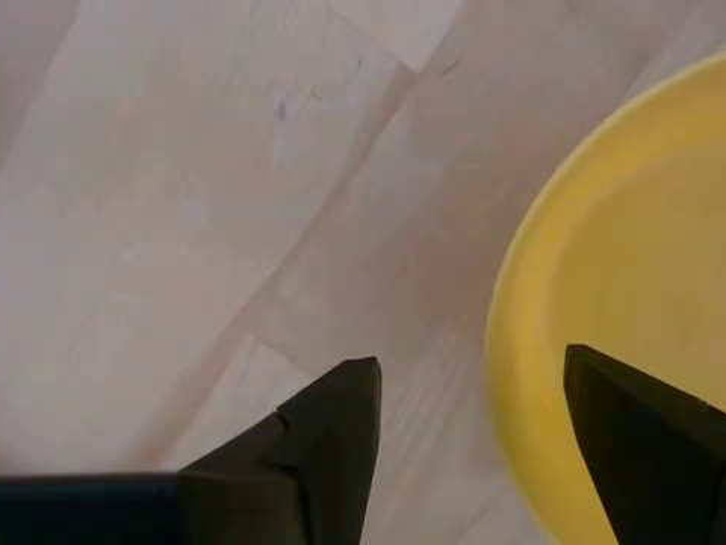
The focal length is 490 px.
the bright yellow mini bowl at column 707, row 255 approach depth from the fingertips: 0.033 m
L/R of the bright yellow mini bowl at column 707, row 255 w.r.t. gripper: right
